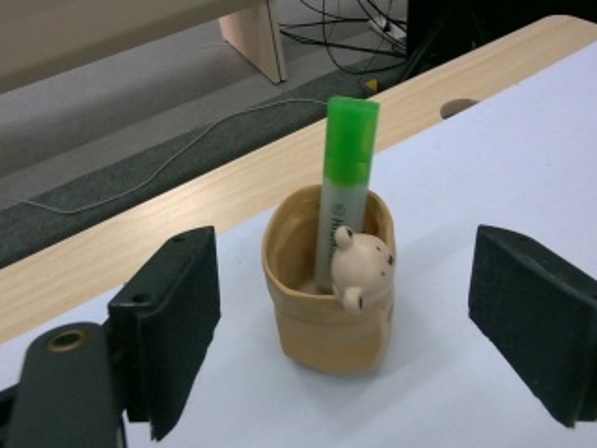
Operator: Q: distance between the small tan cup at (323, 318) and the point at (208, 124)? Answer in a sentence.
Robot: A straight line from the small tan cup at (323, 318) to the point at (208, 124) would be 60.5 inches long.
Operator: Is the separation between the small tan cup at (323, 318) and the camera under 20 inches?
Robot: Yes.
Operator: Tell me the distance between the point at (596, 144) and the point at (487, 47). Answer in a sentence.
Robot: The point at (596, 144) and the point at (487, 47) are 8.3 inches apart.
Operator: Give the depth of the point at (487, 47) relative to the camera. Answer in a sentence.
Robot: From the viewpoint of this photo, the point at (487, 47) is 19.0 inches away.
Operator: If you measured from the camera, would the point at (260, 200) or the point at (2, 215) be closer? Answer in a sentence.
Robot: Looking at the point at (260, 200) and the point at (2, 215), what sits nearer the lens is the point at (260, 200).
